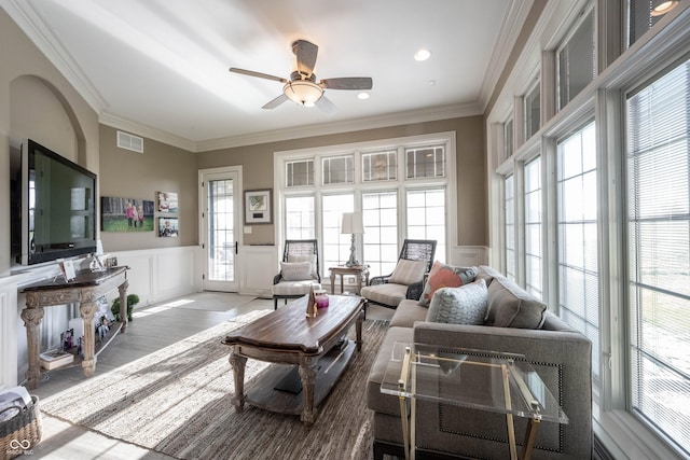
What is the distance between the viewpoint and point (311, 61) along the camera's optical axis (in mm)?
2598

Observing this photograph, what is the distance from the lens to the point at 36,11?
2.26 meters

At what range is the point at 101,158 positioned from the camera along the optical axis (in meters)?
4.20

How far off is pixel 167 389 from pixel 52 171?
2202 millimetres

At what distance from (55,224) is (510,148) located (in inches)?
187

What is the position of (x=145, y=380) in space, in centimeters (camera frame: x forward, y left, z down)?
(236, 167, 126)

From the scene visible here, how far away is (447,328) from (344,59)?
9.32 ft

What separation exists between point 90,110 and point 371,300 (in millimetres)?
4355

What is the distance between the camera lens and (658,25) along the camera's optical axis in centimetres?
102

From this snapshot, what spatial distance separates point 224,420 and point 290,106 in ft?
12.5

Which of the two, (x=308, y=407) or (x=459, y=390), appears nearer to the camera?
(x=459, y=390)

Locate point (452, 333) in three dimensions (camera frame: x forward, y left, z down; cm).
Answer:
(144, -55, 53)

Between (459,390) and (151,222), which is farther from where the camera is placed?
(151,222)

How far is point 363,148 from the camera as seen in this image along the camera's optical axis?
479 cm

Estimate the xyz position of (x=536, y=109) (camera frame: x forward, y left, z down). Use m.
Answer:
(2.46, -1.67, -1.05)

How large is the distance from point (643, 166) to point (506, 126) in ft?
8.42

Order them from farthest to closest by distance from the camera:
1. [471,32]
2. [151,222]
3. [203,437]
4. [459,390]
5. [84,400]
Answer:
[151,222] > [471,32] > [84,400] > [203,437] > [459,390]

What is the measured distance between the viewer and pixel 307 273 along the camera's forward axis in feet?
14.4

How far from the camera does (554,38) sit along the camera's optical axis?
194cm

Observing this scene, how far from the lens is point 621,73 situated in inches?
49.3

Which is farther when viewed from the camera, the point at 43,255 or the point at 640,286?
the point at 43,255

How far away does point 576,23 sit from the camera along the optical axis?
1.74 metres

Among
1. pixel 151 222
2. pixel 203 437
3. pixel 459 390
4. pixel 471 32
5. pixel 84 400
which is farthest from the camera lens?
pixel 151 222
